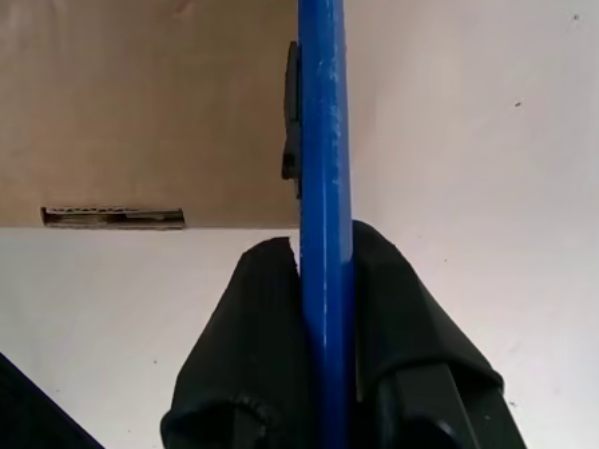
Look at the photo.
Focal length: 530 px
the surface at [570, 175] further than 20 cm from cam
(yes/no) no
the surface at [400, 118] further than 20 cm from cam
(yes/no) no
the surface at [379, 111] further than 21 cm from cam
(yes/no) no
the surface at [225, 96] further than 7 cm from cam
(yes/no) yes
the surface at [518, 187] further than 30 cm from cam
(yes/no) no
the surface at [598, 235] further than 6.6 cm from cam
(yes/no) yes
